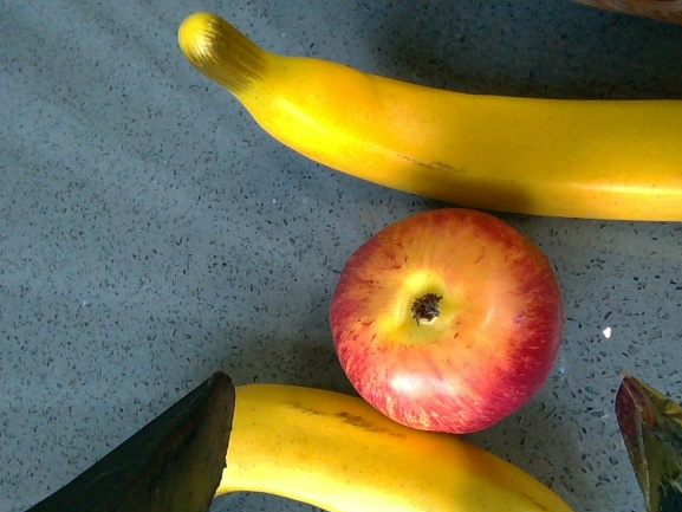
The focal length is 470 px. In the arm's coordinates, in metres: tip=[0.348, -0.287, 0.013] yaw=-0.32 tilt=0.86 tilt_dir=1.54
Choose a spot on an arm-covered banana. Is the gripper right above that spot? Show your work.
Arm-covered banana: at (390, 467)
Where the gripper would land: (436, 398)
Gap right in the image ≈ -0.019 m
Gap up in the image ≈ -0.019 m
Image right, in the arm's axes = (cos(yaw), sin(yaw)) = (cos(-0.32), sin(-0.32)) = (0.949, -0.315)
Image up, in the arm's axes = (-sin(yaw), cos(yaw)) = (0.315, 0.949)
Move = gap right × image right + gap up × image up = -0.019 × (0.949, -0.315) + (-0.019) × (0.315, 0.949) = (-0.024, -0.012) m
New position = tip + move = (0.348, -0.287) + (-0.024, -0.012) = (0.324, -0.299) m
Length of the move = √((-0.024)² + (-0.012)²) = 0.027 m
Lined up (within 0.02 m)? 0.027 ≥ 0.02, so no
